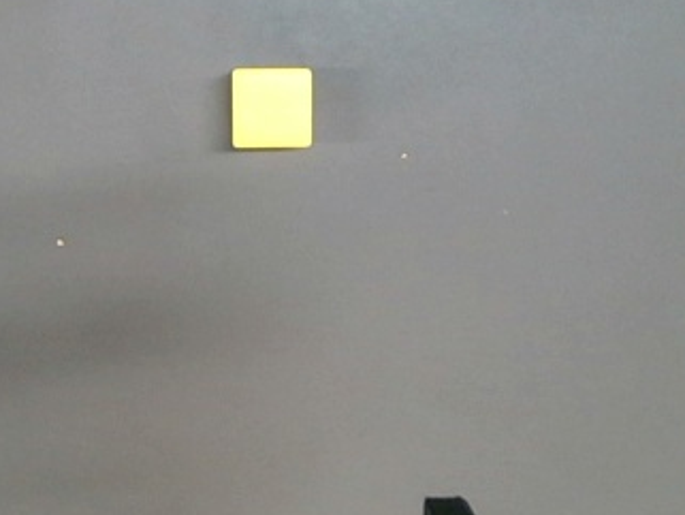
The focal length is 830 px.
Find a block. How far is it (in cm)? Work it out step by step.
Pixel: (272, 107)
Endpoints: (229, 108), (312, 108)
Size in pixels = 312 - 229 = 83 px
True size ~ 5.2 cm
Distance from the camera = focal length * true size / size in pixels = 830 * 5.2 / 83 = 52.0 cm
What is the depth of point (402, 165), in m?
0.57
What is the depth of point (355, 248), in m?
0.58
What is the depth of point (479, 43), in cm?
55.0
